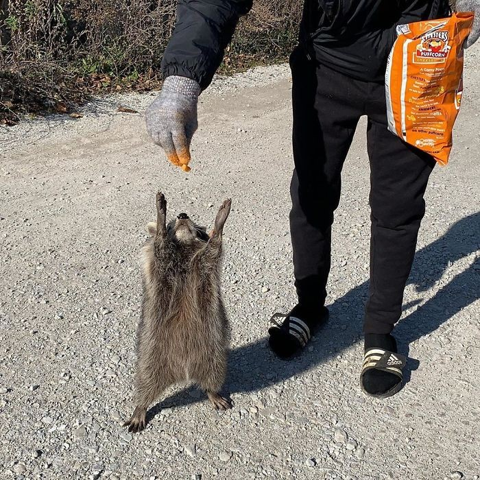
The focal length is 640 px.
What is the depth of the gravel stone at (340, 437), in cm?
306.4
